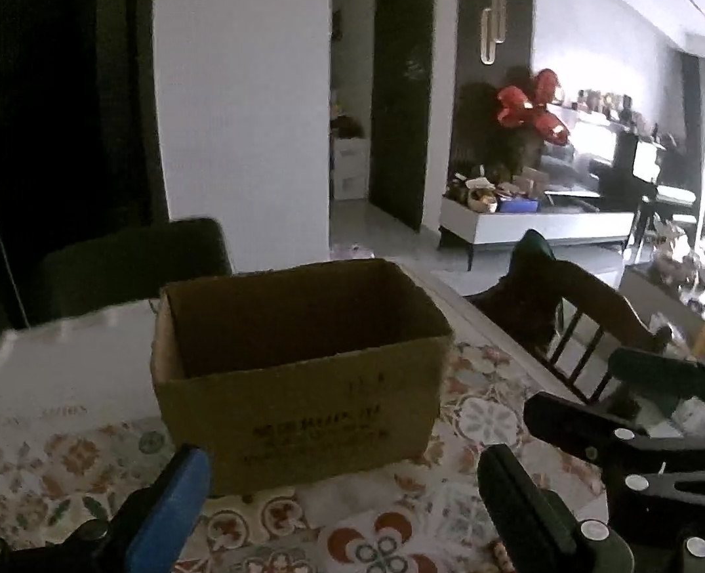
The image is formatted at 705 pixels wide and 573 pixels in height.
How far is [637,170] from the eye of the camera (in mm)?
2918

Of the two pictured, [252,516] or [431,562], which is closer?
[431,562]

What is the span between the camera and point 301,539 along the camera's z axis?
0.951 feet

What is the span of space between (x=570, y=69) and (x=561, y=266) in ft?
9.17

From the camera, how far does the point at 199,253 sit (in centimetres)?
69.7

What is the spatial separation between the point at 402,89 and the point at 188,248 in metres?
2.77

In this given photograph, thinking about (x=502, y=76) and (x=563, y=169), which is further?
(x=563, y=169)

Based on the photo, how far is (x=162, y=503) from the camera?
0.265 feet

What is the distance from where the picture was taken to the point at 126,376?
1.525 feet

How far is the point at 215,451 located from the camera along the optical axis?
288 mm

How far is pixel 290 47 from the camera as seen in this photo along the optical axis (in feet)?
3.97

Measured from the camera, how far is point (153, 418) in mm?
405

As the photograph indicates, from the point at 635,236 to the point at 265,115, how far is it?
3.47 m

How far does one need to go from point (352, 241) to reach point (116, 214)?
174.8cm

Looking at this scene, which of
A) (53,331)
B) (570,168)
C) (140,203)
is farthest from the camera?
(570,168)

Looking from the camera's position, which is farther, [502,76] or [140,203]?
[502,76]

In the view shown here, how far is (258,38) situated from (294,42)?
0.414 feet

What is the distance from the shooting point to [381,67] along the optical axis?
3111 millimetres

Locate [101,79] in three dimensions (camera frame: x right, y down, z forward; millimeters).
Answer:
(-883, -784, 1111)

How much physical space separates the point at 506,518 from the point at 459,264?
2580mm

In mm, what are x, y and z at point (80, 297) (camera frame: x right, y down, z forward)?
(-484, 3, 606)

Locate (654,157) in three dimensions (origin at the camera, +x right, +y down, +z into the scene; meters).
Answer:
(2.884, -1.366, 2.953)

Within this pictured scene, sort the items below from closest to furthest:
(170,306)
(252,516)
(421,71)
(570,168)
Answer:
(252,516) → (170,306) → (421,71) → (570,168)
